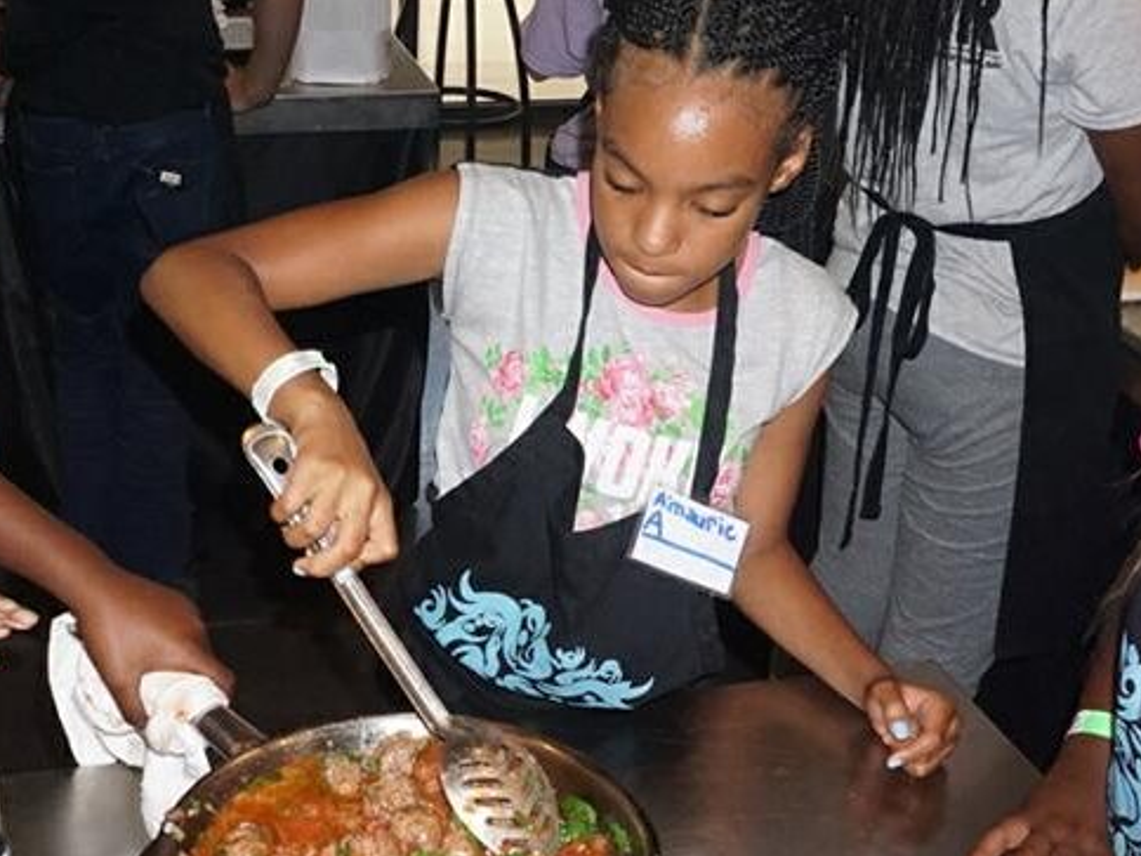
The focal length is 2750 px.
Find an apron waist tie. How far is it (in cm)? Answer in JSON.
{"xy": [899, 343], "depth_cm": 234.2}
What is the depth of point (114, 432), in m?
3.153
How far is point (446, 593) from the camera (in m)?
1.882
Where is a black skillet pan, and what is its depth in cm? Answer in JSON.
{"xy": [357, 741], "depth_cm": 168.1}
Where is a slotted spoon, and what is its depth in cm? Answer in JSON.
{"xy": [465, 743], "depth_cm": 166.2}
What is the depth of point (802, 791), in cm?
179.8
